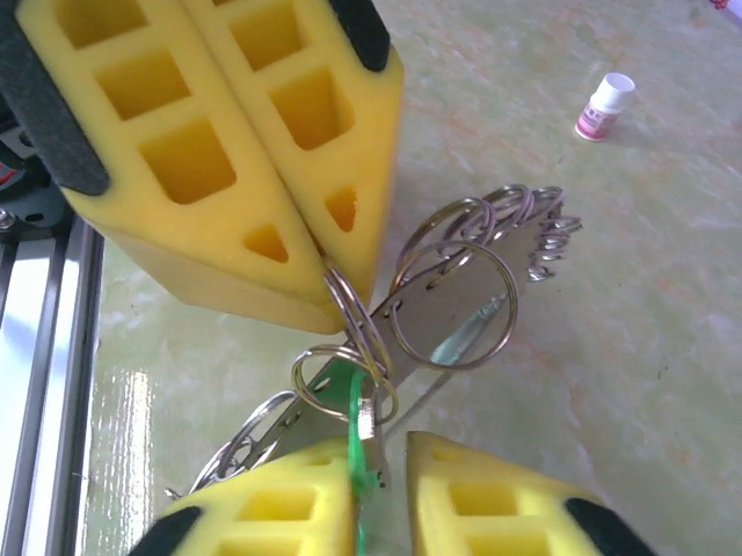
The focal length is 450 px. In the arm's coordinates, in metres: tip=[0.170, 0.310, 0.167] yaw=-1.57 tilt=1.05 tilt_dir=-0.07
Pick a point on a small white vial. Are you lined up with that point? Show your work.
Small white vial: pixel (609, 101)
Spot straight below the gripper: (348, 536)
Offset right in the image ≈ 0.208 m
Offset up in the image ≈ 0.307 m
Image right, in the arm's axes = (cos(yaw), sin(yaw)) = (cos(-1.57), sin(-1.57)) = (0.001, -1.000)
Image up, in the arm's axes = (-sin(yaw), cos(yaw)) = (1.000, 0.001)
Move = offset right × image right + offset up × image up = 0.208 × (0.001, -1.000) + 0.307 × (1.000, 0.001) = (0.307, -0.208) m
Target = tip + move = (0.170, 0.310) + (0.307, -0.208) = (0.477, 0.102) m
Distance to move = √(0.307² + (-0.208)²) = 0.371 m
Lined up (within 0.02 m)? 0.371 ≥ 0.02, so no
